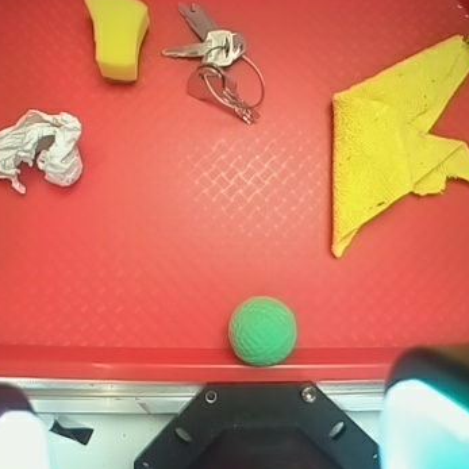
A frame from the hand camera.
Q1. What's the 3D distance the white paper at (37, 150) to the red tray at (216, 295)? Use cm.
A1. 15.0 cm

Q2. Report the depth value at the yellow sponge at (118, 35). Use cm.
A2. 28.2 cm

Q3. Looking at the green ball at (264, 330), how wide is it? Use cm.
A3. 4.0 cm

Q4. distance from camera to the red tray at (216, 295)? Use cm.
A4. 29.1 cm

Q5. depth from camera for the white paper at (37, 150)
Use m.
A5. 0.288 m

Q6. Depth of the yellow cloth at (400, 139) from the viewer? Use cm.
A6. 28.3 cm

